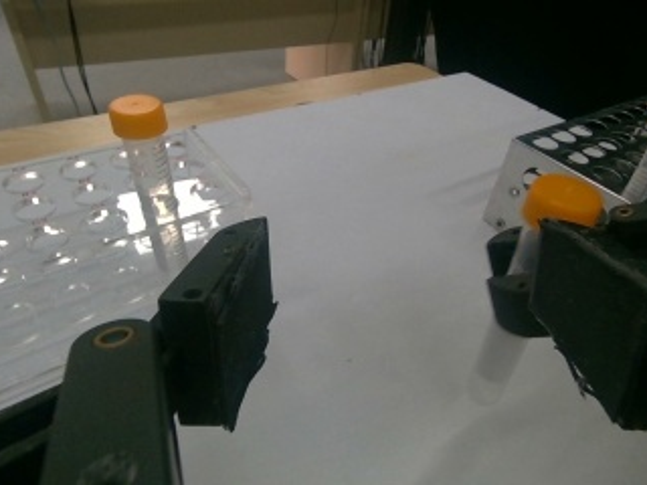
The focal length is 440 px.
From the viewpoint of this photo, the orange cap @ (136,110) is 6.9 in away.
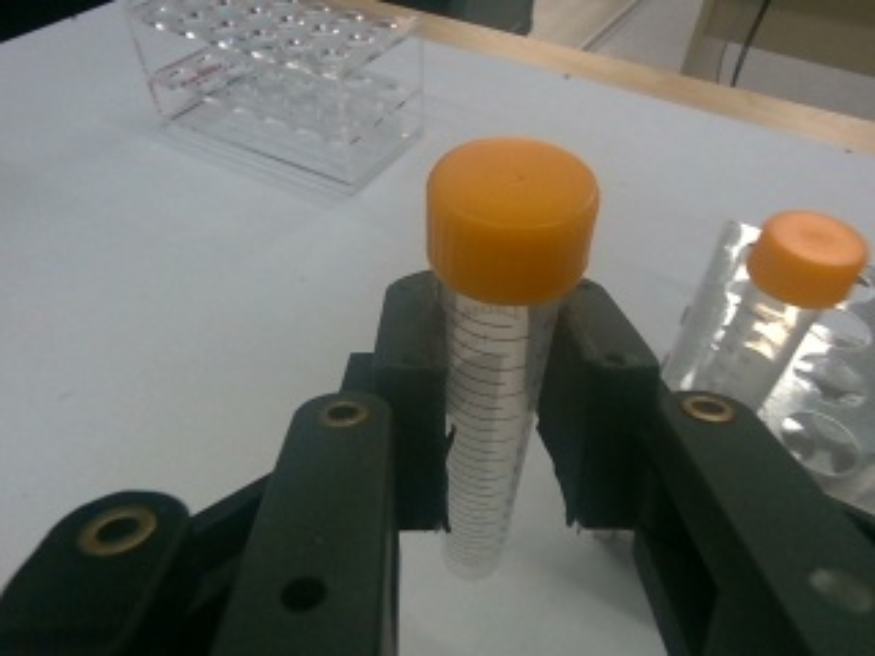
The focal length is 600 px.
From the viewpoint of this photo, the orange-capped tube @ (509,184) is 2.5 in away.
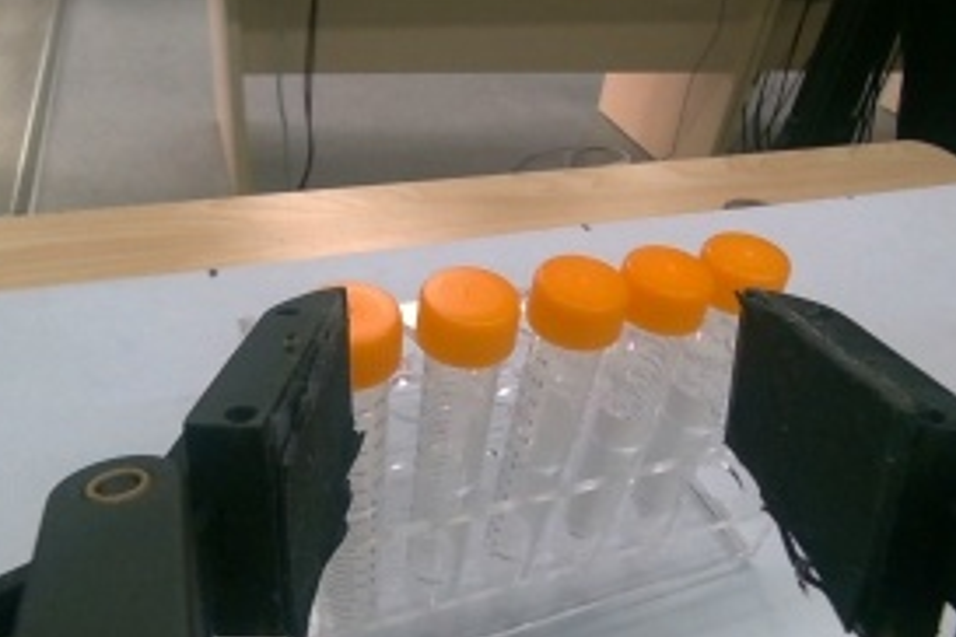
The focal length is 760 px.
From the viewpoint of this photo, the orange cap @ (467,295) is 6.0 in away.
